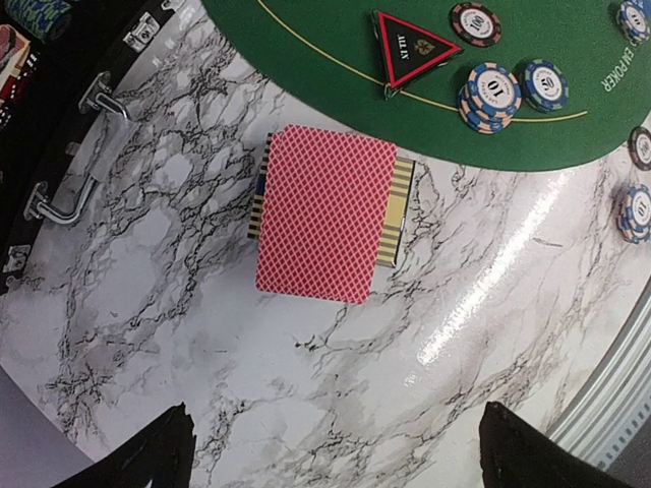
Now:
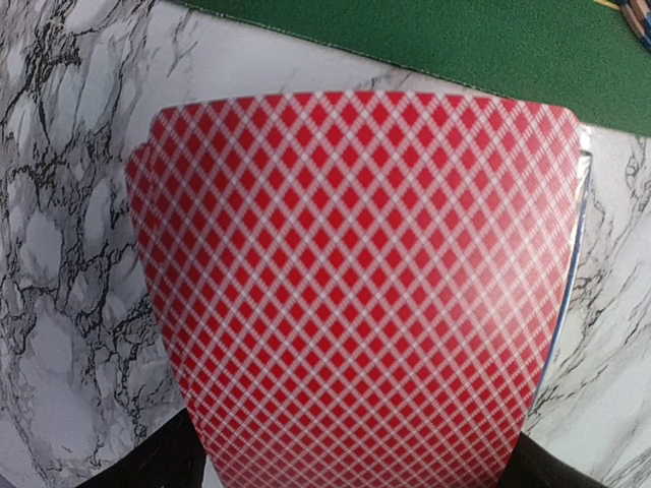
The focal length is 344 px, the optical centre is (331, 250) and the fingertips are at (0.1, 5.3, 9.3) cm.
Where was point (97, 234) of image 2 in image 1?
[216, 169]
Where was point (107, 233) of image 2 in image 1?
[222, 170]
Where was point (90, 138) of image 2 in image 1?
[225, 128]
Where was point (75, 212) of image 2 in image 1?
[206, 158]
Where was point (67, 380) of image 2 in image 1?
[151, 251]
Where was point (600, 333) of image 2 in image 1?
[443, 256]
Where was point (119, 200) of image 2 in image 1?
[233, 157]
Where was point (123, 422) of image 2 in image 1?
[181, 279]
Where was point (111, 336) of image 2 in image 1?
[202, 221]
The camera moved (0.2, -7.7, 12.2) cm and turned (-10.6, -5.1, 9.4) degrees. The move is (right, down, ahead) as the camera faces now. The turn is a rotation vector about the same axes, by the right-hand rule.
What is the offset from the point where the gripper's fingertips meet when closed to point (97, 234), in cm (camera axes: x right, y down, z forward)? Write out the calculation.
In image 1: (216, 169)
Lens distortion: too large to triangulate
Estimated depth ≈ 8.8 cm
Right of the camera ≈ -7.1 cm
Down from the camera ≈ -0.5 cm
From the fingertips = (right, down, depth) − fingertips = (-7.1, -0.5, 8.8) − (0.1, 5.3, 9.3) = (-7.2, -5.8, -0.5) cm
Between the fingers? no
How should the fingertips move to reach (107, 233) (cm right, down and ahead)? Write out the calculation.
In image 1: (222, 170)
Lens distortion: too large to triangulate
Estimated depth ≈ 8.7 cm
Right of the camera ≈ -6.7 cm
Down from the camera ≈ -0.5 cm
From the fingertips = (right, down, depth) − fingertips = (-6.7, -0.5, 8.7) − (0.1, 5.3, 9.3) = (-6.8, -5.8, -0.6) cm
Between the fingers? no
